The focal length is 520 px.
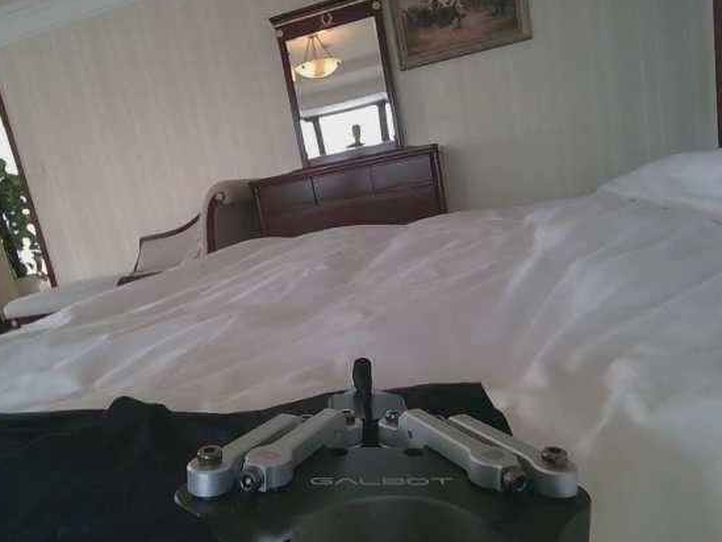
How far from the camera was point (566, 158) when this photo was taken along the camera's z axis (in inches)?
128.50

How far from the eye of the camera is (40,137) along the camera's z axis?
393.6 cm

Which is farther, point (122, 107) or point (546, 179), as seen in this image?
point (122, 107)

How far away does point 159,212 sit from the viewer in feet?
12.704

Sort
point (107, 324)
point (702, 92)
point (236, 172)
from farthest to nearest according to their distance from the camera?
point (236, 172)
point (702, 92)
point (107, 324)

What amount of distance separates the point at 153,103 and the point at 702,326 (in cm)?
396.2

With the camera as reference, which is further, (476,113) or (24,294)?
(24,294)

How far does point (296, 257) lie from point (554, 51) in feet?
9.017

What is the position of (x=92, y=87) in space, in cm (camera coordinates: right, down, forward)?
(-200.1, -137.1, 376.5)

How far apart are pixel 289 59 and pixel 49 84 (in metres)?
1.948

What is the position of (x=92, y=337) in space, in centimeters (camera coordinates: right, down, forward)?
(-35.9, 8.9, 66.8)

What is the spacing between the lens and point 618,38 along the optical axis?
121.05 inches

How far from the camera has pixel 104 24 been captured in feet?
11.945

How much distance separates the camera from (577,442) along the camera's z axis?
11.27 inches

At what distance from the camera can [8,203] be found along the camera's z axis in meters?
4.330

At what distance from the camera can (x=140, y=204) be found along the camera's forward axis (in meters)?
3.892

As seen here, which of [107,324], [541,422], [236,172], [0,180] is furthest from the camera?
[0,180]

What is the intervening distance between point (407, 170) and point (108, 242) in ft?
8.287

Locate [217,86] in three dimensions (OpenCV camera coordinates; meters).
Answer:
(-1.004, -1.293, 3.584)

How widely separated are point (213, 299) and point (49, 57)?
3981 mm

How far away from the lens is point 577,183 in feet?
10.750

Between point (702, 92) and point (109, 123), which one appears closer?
point (702, 92)

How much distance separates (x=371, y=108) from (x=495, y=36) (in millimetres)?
857
